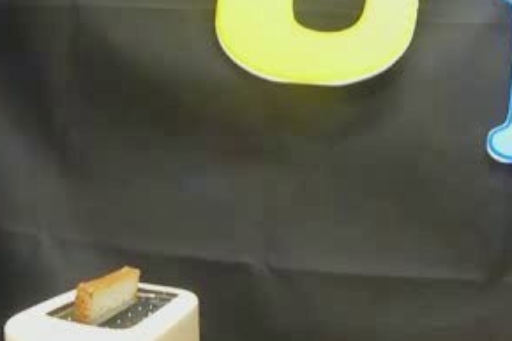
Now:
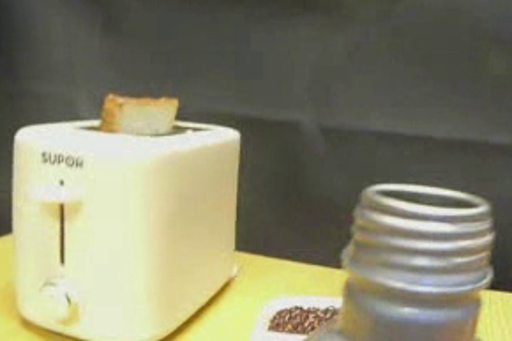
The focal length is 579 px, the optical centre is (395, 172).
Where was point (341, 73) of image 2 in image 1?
[286, 216]
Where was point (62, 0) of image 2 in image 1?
[19, 135]
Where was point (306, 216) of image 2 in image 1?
out of view
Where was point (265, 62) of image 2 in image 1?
[215, 206]
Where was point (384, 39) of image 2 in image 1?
[324, 184]
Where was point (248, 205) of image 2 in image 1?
out of view
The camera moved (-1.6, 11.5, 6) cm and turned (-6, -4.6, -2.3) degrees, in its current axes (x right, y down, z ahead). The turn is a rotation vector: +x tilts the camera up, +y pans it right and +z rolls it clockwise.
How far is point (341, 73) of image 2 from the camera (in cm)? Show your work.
Same point in image 1: (286, 216)
Lens distortion: too large to triangulate
Depth by eye ~ 65.3 cm
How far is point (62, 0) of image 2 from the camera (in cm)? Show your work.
Same point in image 1: (19, 135)
Lens distortion: too large to triangulate
Depth by eye ~ 67.1 cm
